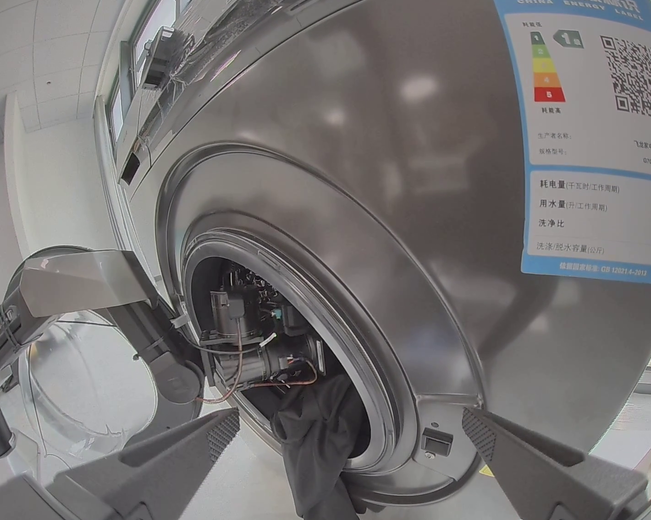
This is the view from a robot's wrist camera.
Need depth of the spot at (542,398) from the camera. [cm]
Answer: around 7.3 centimeters
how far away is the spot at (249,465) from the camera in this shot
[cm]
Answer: around 52.4 centimeters
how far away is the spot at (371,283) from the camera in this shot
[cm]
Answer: around 11.8 centimeters
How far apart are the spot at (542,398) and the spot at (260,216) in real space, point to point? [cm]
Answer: around 18.8 centimeters
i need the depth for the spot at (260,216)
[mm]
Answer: around 153 millimeters
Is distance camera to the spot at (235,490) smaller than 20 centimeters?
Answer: no
